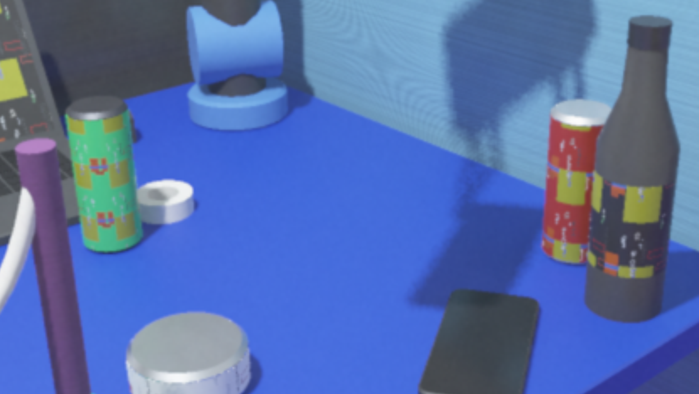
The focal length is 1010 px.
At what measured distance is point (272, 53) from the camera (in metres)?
1.148

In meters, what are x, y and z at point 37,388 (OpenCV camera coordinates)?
(-0.222, 0.136, 0.720)

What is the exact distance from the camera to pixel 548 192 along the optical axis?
33.69 inches

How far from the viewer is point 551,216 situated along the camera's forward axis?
2.813 feet

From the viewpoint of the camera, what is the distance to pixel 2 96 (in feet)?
3.630

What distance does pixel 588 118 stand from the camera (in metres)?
0.810

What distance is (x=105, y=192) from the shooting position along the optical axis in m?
0.870

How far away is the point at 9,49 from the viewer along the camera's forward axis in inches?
44.04

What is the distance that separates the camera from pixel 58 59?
127.4 cm

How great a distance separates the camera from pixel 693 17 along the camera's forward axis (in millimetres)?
850
